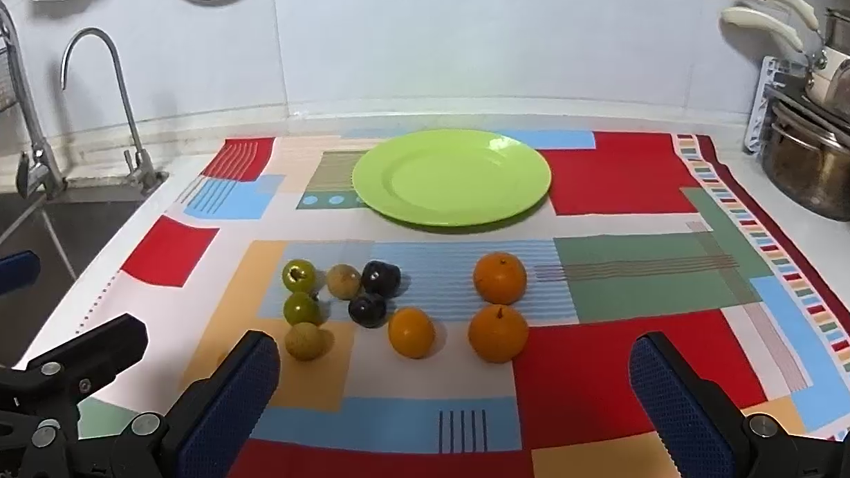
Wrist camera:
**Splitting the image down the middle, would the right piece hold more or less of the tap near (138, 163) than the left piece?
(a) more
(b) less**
b

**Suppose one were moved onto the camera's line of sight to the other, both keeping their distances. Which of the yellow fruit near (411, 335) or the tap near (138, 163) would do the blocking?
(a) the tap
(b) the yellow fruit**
b

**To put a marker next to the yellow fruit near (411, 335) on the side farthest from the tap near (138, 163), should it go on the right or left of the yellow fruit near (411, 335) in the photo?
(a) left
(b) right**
b

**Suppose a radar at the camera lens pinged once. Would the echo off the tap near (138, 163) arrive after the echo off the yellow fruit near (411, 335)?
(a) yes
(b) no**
a

